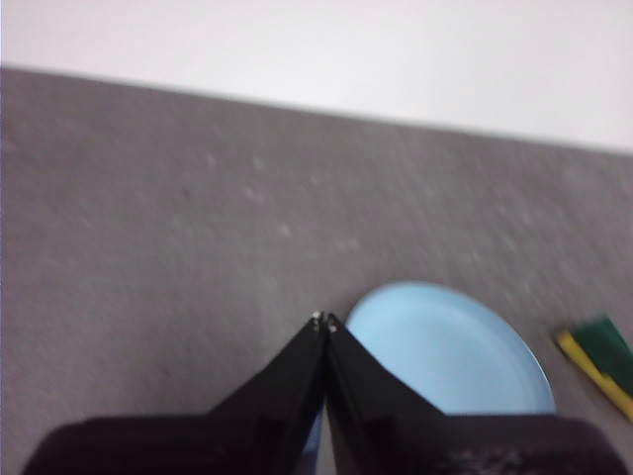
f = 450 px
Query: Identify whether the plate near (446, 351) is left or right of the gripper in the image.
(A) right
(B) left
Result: (A) right
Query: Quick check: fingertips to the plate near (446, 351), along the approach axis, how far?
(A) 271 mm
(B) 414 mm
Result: (A) 271 mm
